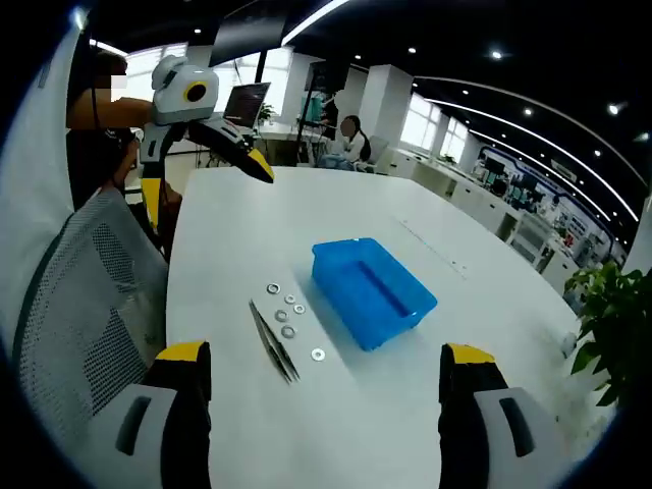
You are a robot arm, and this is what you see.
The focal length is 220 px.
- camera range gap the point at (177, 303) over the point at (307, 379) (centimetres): 3.1
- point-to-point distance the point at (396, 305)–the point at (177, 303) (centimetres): 32.3
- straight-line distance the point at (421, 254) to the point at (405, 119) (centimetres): 470.6
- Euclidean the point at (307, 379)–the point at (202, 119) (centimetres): 32.2
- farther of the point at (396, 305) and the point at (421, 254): point at (421, 254)
